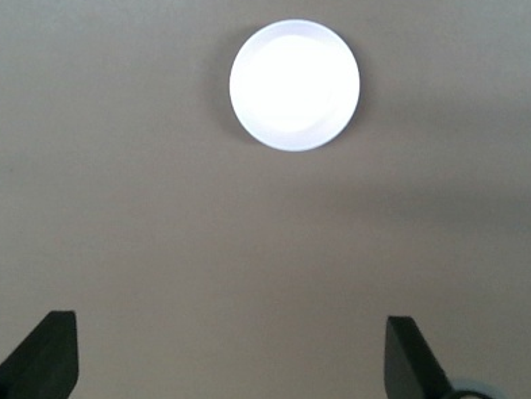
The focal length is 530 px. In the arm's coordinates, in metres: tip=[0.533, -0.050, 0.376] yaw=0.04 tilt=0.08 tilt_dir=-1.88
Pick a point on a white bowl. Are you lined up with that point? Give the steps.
White bowl: pixel (295, 83)
Going straight down, the gripper lands at: (265, 146)
Gap right in the image ≈ 0.031 m
Gap up in the image ≈ 0.065 m
Image right, in the arm's axes = (cos(yaw), sin(yaw)) = (cos(0.04), sin(0.04)) = (0.999, 0.040)
Image up, in the arm's axes = (-sin(yaw), cos(yaw)) = (-0.040, 0.999)
Move = gap right × image right + gap up × image up = 0.031 × (0.999, 0.040) + 0.065 × (-0.040, 0.999) = (0.028, 0.066) m
New position = tip + move = (0.533, -0.050) + (0.028, 0.066) = (0.561, 0.016) m
Length of the move = √(0.028² + 0.066²) = 0.072 m
Lined up (within 0.02 m)? 0.072 ≥ 0.02, so no
